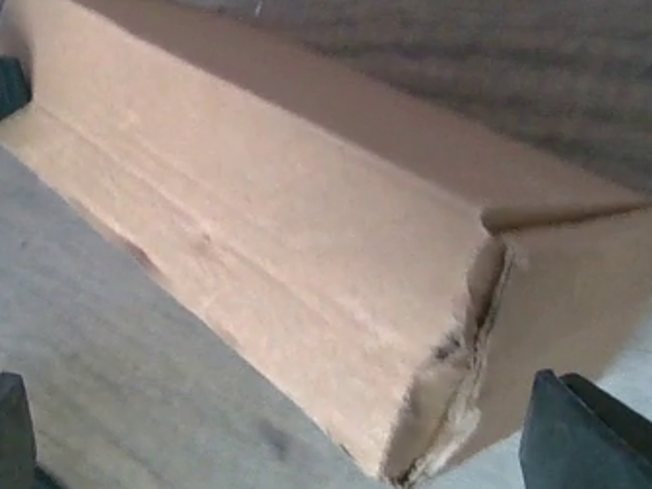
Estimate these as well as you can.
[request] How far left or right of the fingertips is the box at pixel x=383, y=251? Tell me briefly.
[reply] Should be 0.7 inches right.
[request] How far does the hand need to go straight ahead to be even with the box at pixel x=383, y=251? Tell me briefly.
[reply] Around 1.7 inches forward.
